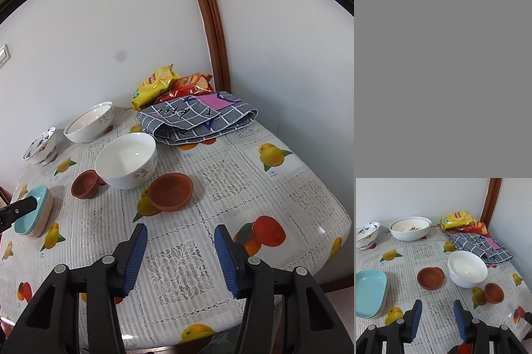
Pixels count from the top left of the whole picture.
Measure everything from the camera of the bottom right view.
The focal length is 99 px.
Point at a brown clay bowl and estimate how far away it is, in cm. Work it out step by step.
Location: (430, 279)
Edges: (416, 279), (444, 278)
Size in pixels = sqrt((444 - 416)**2 + (279 - 278)**2) = 28 px
True size ~ 7.4 cm
Depth = focal length * true size / size in pixels = 99 * 7.4 / 28 = 26.2 cm
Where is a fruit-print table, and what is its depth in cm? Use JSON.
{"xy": [423, 252], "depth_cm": 36.9}
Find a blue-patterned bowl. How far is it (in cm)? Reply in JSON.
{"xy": [363, 235], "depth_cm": 37.4}
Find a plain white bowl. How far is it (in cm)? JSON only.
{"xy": [467, 269], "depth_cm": 31.6}
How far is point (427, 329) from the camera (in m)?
0.21
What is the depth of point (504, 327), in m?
0.06
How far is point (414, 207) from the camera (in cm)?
42.3
